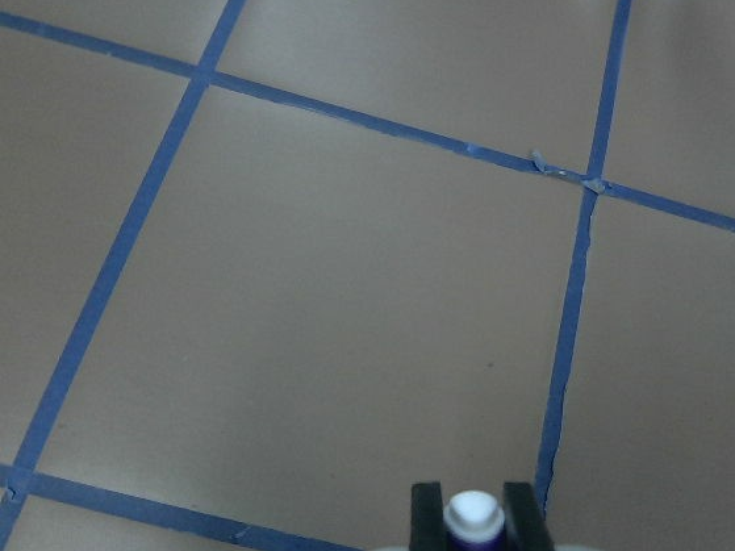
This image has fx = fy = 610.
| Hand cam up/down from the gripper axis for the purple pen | Up |
